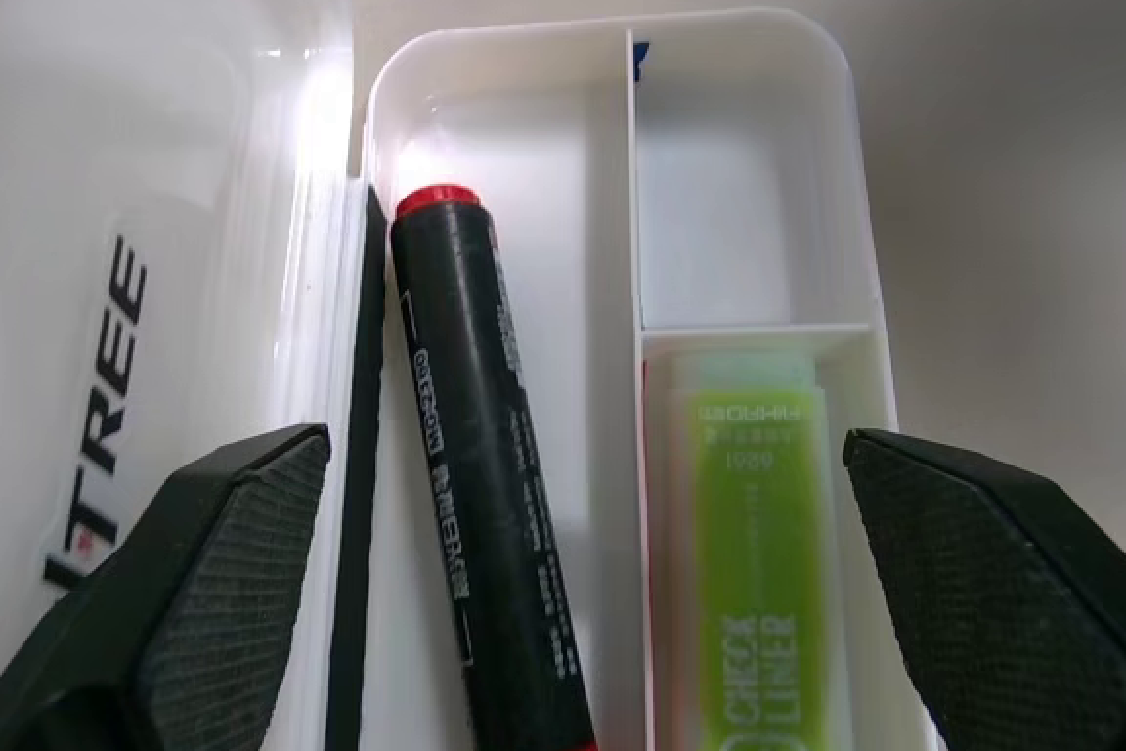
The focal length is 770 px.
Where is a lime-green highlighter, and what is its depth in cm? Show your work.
Position in the image: (763, 726)
Endpoints: (676, 606), (840, 604)
Size in pixels = √((840 − 676)² + (606 − 604)²) = 164 px
Real size ≈ 2.5 cm
Depth = focal length × real size / size in pixels = 770 × 2.5 / 164 = 11.7 cm
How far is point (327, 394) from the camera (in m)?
0.126
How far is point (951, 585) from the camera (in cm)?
7.7
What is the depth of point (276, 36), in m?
0.133
